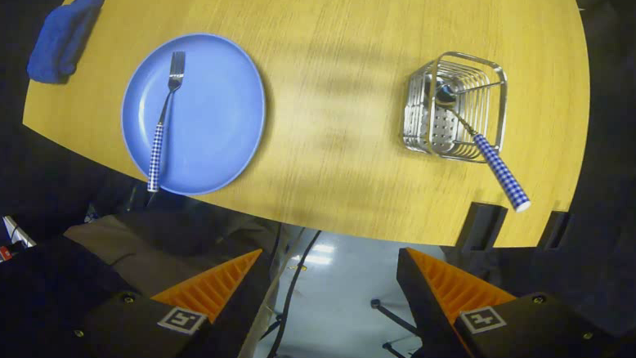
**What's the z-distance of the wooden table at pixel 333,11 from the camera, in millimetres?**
about 271 millimetres

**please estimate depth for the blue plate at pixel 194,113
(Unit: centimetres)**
about 30.0 centimetres

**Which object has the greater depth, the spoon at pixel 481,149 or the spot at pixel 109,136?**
the spot at pixel 109,136

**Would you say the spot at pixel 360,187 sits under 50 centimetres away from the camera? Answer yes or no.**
yes

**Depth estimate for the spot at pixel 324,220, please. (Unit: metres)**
about 0.328 metres

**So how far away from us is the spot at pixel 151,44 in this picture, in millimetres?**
about 289 millimetres

